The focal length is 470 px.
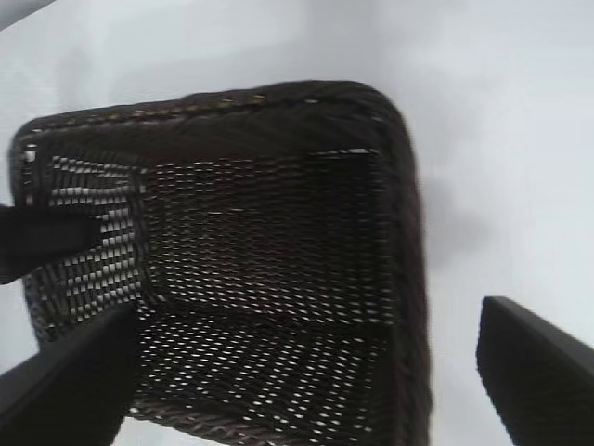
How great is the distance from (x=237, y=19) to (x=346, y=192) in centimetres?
18.8

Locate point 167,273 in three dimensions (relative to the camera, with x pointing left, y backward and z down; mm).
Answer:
(119, -429, 55)

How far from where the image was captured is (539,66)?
309mm

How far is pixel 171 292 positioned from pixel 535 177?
0.306 m

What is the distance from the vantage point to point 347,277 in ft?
1.149

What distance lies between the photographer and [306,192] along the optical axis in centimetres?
37.0

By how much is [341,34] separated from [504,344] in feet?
1.052

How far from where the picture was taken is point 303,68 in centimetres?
38.4

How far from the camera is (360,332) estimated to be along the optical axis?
13.47 inches

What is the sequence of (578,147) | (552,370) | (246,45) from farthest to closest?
(246,45)
(578,147)
(552,370)

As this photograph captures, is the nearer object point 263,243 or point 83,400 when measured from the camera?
point 83,400

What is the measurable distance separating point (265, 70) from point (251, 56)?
2.1 centimetres

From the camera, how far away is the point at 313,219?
36.5cm

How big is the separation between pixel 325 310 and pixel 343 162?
112 mm

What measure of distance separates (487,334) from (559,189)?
21.8 cm

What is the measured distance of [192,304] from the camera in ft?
1.365

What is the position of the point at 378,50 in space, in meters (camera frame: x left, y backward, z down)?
(-0.059, -0.364, -0.123)

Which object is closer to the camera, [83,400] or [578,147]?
[83,400]

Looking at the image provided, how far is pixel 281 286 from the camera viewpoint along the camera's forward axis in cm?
37.6

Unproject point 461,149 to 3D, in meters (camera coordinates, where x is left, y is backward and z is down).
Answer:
(-0.111, -0.328, -0.044)

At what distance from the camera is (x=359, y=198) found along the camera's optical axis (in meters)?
0.349

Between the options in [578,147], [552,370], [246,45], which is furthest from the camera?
[246,45]
